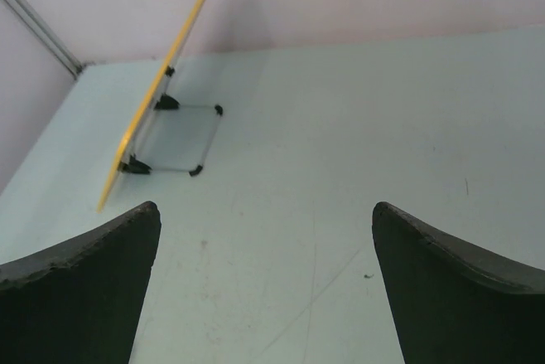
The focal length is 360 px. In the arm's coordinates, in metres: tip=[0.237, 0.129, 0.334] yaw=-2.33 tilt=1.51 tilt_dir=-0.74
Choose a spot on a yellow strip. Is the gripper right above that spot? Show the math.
Yellow strip: pixel (120, 151)
Spot straight below the gripper: (351, 343)
Error right in the image ≈ -0.200 m
Error up in the image ≈ 0.166 m
Image right, in the arm's axes = (cos(yaw), sin(yaw)) = (cos(-2.33), sin(-2.33)) = (-0.688, -0.725)
Image up, in the arm's axes = (-sin(yaw), cos(yaw)) = (0.725, -0.688)
Move = error right * image right + error up * image up = -0.200 * (-0.688, -0.725) + 0.166 * (0.725, -0.688) = (0.258, 0.031) m
New position = tip + move = (0.237, 0.129) + (0.258, 0.031) = (0.495, 0.160) m
Distance to move = sqrt(0.258^2 + 0.031^2) = 0.260 m
Lined up (within 0.02 m)? 0.260 >= 0.02, so no
